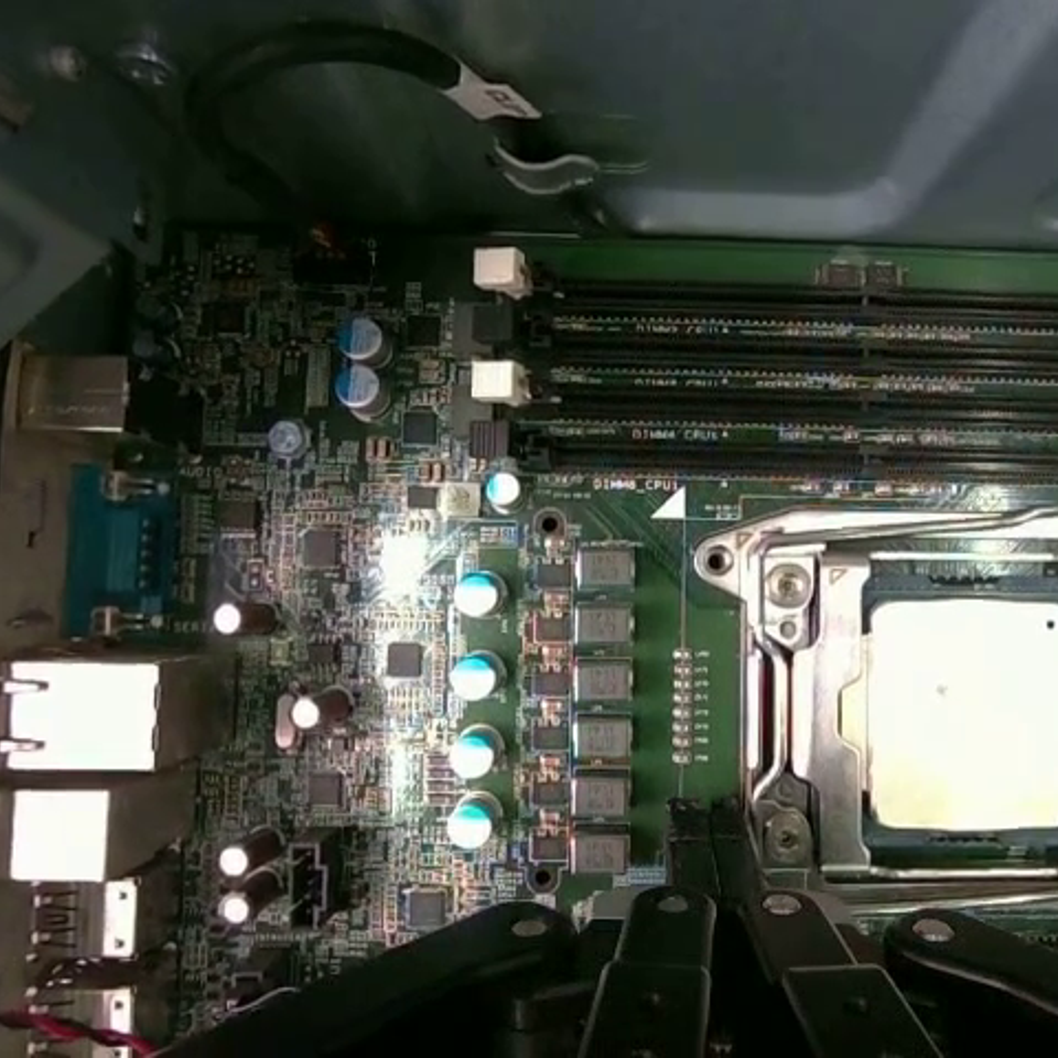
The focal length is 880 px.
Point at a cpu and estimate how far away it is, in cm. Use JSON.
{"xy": [975, 715], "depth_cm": 16.3}
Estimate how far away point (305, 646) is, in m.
0.166
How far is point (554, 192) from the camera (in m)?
0.158
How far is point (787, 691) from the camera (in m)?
0.164
